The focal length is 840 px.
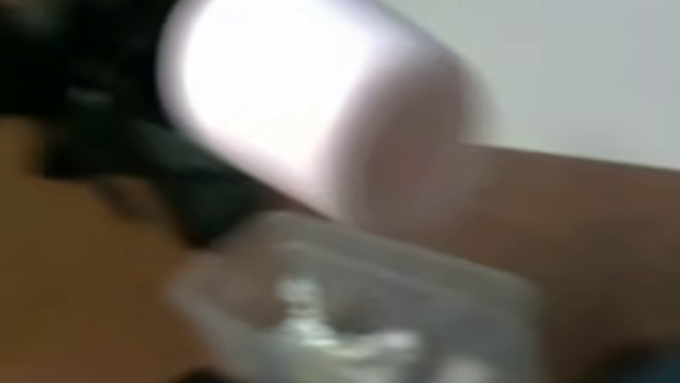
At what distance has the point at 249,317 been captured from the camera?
29.57 inches

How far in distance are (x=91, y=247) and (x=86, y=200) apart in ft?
0.189

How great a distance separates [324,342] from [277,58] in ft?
1.573

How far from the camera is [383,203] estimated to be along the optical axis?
24.8 centimetres

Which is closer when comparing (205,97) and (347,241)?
(205,97)

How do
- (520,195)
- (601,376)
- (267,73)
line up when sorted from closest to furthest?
(267,73), (601,376), (520,195)

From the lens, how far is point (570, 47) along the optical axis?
81.0cm

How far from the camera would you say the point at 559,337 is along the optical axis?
2.117 feet

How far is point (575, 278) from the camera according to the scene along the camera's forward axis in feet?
2.302

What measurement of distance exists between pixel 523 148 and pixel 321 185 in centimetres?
72.5

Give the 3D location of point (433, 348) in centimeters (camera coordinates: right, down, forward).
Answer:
(7.4, 12.6, 67.5)

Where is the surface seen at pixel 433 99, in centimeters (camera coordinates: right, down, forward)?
(2.6, -2.6, 24.5)

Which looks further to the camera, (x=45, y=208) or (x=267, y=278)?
(x=45, y=208)

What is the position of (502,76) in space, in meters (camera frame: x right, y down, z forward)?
(0.169, -0.119, 0.899)

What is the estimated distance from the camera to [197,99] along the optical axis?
272 millimetres

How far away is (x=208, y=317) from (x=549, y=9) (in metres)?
0.424

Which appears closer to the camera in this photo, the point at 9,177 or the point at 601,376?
the point at 601,376

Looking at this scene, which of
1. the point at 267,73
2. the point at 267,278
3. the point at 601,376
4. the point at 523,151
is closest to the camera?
the point at 267,73

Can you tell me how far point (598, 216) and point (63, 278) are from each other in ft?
2.005

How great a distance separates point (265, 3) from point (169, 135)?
84 mm

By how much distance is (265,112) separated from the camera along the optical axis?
24.9cm

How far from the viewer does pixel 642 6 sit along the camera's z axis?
729mm

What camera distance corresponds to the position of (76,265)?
3.260ft
